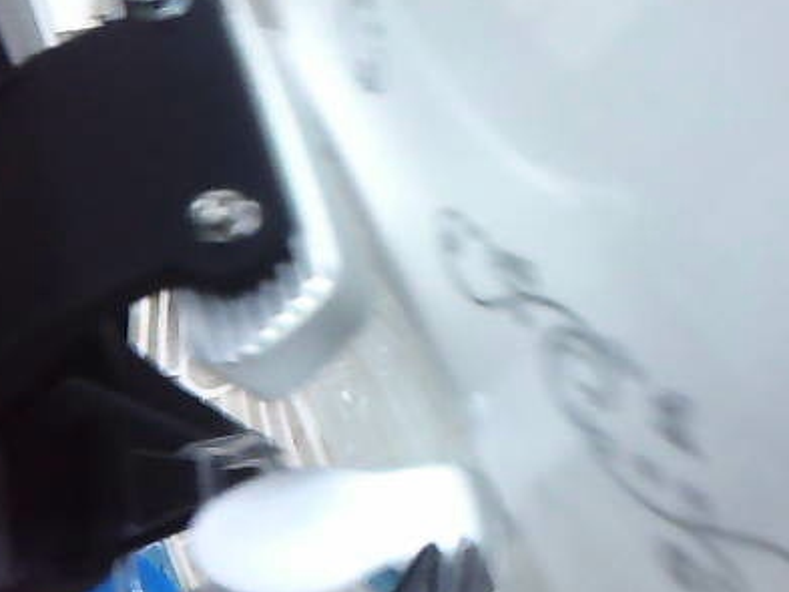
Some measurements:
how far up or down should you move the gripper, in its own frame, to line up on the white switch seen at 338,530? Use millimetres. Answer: down: 42 millimeters
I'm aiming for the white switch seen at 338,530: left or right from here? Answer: left
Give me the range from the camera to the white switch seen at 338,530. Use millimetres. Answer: 149 millimeters
